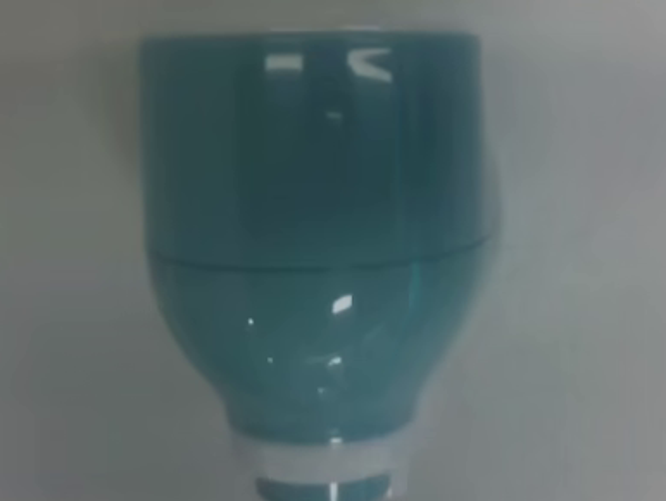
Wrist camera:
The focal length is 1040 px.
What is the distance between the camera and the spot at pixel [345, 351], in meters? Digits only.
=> 0.172
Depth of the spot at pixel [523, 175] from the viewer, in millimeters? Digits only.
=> 245
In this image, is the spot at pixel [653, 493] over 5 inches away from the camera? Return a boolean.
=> True
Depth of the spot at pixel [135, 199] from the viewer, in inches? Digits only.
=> 10.3
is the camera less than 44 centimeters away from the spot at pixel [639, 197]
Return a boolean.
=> True
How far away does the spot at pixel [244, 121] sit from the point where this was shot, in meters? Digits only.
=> 0.165
